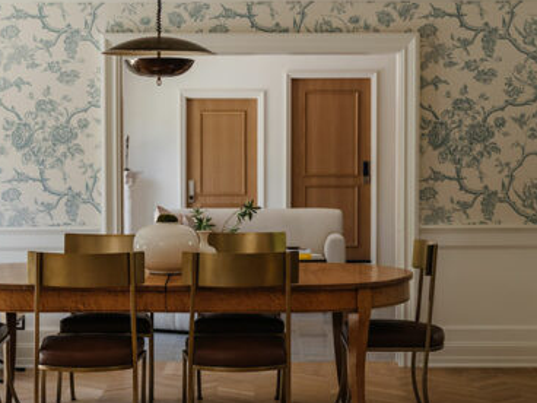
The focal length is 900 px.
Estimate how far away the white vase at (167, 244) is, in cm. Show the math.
Edge pixels: (133, 247), (200, 247)
Actual size ≈ 32.8 cm
Apparent size = 200 − 133 = 67 px
Distance from the camera = focal length × actual size / apparent size = 900 × 32.8 / 67 = 440.6 cm
